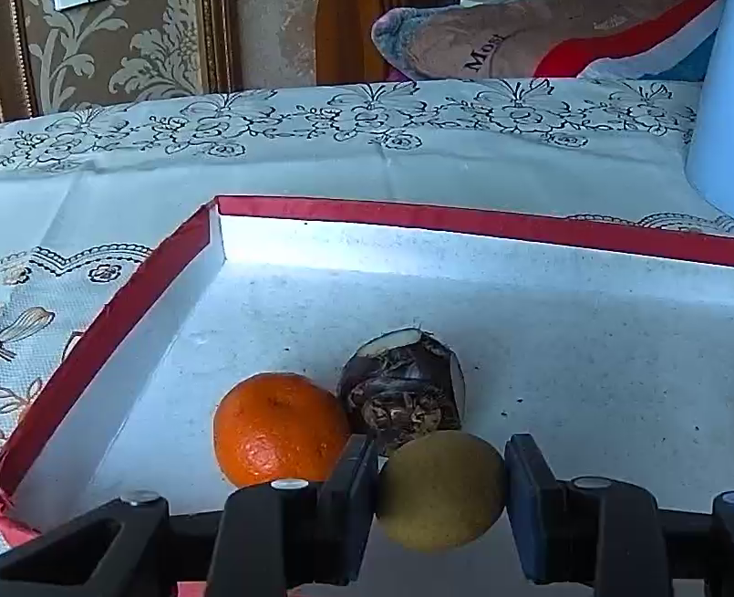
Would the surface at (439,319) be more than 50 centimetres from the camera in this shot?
no
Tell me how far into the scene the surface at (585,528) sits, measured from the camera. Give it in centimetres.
about 9.7 centimetres
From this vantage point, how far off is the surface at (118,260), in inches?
about 13.7 inches
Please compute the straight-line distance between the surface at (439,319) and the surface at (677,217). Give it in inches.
about 7.2 inches
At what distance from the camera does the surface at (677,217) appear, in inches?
about 14.8 inches
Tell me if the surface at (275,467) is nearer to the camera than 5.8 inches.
no
